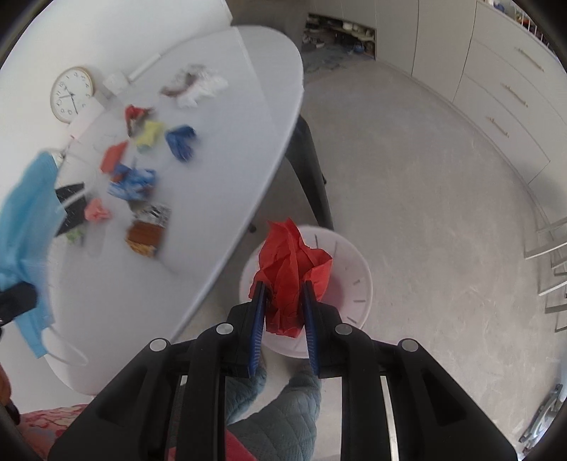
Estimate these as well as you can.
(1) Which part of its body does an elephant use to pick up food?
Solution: Its trunk
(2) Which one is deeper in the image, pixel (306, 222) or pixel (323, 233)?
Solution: pixel (306, 222)
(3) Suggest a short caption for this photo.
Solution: Tidying up colourful scraps
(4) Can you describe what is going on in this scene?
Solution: A dark gripper holds a crumpled red item above a round white object near the floor. To the left is a white table scattered with crumpled, colourful scraps, with a round clock beyond it. The floor is pale and speckled, and there are white cabinets with drawers at the upper right.
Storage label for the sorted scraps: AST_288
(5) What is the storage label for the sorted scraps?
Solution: AST_288
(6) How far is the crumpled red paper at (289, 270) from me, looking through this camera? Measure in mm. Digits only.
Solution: 112
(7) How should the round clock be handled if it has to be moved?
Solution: Hold it by the rim, gently
